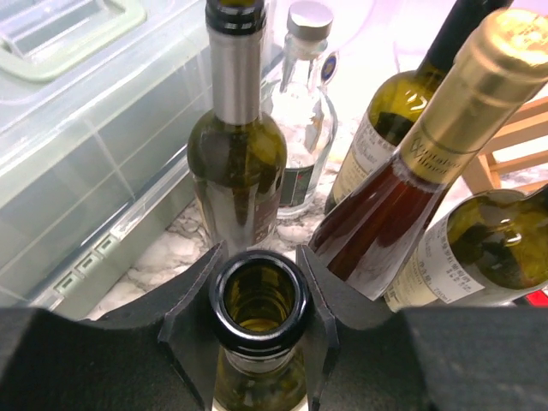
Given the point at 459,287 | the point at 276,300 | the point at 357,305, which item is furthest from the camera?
the point at 459,287

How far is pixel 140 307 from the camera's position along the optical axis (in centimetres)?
7.9

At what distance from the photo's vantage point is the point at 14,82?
8.90 inches

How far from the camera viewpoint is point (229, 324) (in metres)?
0.103

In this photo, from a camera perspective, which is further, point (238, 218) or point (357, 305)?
point (238, 218)

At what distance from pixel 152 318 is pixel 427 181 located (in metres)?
0.134

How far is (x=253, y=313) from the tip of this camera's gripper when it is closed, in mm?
27

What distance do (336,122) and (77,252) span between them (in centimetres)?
25.9

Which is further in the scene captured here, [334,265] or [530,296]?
[530,296]

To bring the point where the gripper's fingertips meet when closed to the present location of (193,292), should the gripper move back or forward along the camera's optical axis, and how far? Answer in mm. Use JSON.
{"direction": "back", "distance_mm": 58}

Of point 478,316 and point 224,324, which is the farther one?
point 224,324

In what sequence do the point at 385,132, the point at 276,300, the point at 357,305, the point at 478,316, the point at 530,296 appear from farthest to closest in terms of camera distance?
the point at 530,296
the point at 385,132
the point at 276,300
the point at 357,305
the point at 478,316

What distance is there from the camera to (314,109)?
31.0 cm

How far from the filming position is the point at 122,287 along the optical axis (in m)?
0.370

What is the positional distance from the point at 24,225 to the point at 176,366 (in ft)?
0.671

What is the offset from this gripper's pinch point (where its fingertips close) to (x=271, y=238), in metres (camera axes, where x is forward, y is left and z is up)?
(0.199, -0.002, -0.011)

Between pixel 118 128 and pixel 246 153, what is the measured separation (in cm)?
10.3

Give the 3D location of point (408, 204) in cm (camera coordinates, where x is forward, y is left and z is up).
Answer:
(17.2, -6.7, 0.3)

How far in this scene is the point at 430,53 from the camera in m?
0.236

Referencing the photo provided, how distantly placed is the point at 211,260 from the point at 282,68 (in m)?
0.220

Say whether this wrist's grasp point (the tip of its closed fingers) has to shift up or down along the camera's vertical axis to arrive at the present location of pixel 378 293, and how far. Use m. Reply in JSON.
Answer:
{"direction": "down", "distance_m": 0.045}

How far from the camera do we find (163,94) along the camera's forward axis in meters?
0.272

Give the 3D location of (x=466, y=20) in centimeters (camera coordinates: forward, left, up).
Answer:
(20.2, -11.5, 11.5)

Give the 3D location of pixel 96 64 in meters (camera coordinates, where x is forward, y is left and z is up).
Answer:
(0.239, 0.130, 0.104)

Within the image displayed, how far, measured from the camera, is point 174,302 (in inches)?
3.27

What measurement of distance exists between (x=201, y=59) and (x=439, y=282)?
268mm

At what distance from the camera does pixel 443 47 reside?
0.733 feet
